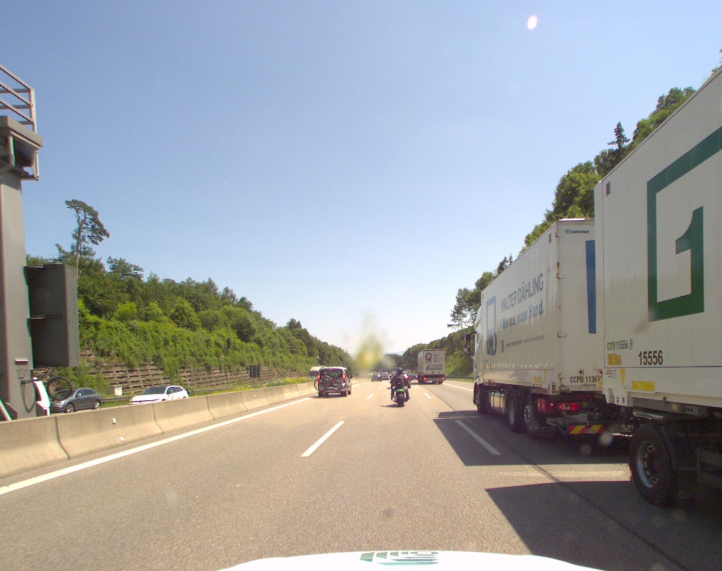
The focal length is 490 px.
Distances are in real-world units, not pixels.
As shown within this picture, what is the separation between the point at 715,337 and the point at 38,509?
23.8 feet

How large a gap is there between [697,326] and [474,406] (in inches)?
621

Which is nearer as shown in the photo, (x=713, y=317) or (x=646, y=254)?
(x=713, y=317)

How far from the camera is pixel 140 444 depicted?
1054cm

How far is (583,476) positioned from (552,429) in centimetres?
219

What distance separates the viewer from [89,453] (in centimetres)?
925

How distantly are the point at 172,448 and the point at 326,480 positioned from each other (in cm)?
484

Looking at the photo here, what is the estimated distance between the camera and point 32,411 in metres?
9.40

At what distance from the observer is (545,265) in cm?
879

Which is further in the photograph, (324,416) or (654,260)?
(324,416)

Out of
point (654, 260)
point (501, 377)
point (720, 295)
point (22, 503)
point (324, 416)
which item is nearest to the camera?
point (720, 295)

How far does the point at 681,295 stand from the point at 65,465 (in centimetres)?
934

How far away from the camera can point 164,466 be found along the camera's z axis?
7.82 meters

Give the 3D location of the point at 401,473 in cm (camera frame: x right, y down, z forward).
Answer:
(60, 272, 678)

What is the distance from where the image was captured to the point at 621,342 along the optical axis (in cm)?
566

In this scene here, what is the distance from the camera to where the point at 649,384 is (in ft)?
16.3

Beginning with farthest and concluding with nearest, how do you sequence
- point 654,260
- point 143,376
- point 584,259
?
point 143,376, point 584,259, point 654,260

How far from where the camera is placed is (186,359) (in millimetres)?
67763

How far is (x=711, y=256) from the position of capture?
13.5ft

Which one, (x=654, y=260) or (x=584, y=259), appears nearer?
(x=654, y=260)

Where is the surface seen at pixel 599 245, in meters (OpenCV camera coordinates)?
(3.75, -0.60, 7.58)

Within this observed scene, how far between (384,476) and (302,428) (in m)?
6.56

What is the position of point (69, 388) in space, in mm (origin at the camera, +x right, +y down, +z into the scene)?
(-9121, 3270, 15597)
